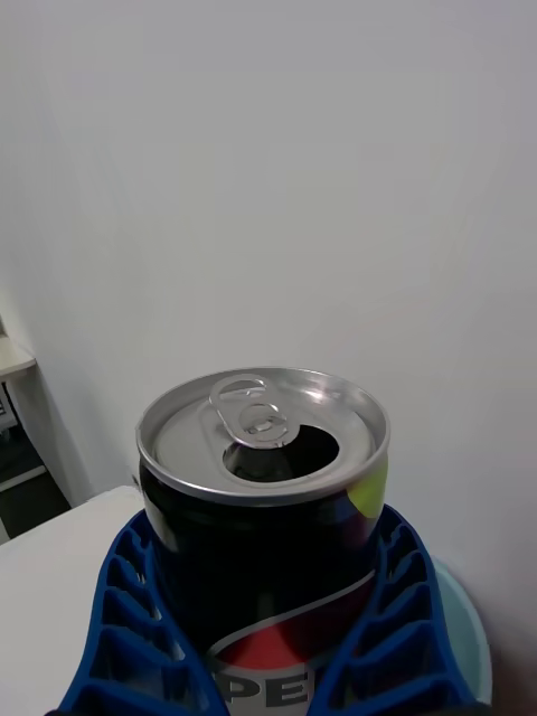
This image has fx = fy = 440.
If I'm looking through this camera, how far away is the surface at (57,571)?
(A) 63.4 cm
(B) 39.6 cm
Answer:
A
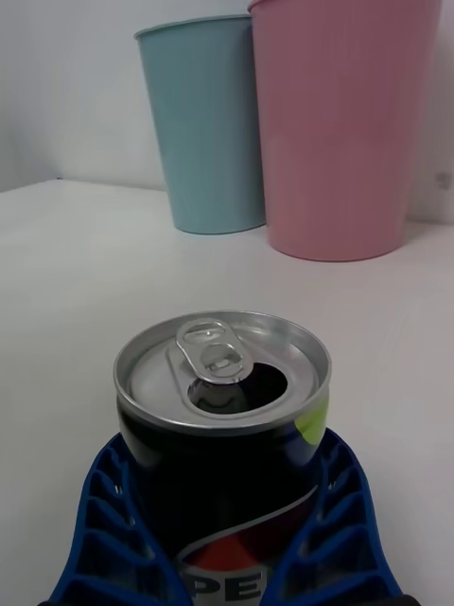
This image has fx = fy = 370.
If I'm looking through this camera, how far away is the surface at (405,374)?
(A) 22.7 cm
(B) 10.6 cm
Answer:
A
